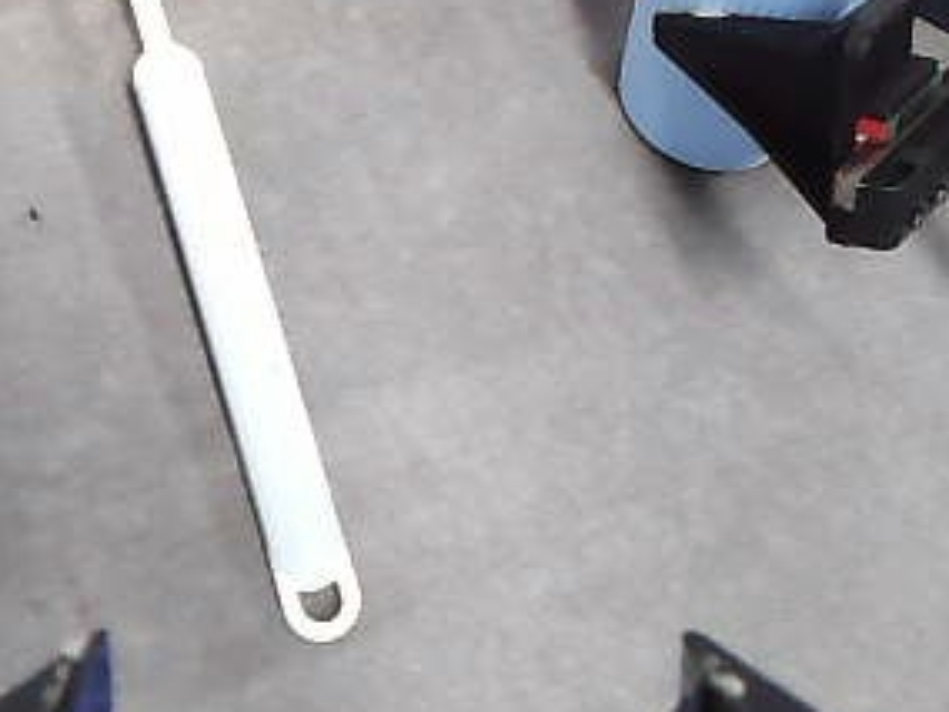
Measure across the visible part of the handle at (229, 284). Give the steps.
Physical size ~ 16.9 cm
Edges: (160, 41), (331, 639)
Apparent size = sqrt((331 - 160)**2 + (639 - 41)**2) = 622 px
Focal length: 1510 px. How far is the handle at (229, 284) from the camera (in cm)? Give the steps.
Depth = focal length * physical size / apparent size = 1510 * 16.9 / 622 = 41.0 cm
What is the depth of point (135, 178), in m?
0.41
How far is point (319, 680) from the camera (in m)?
0.37
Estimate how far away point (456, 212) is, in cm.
43.9
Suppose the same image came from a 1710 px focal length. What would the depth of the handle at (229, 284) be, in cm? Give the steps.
Depth = focal length * physical size / apparent size = 1710 * 16.9 / 622 = 46.5 cm
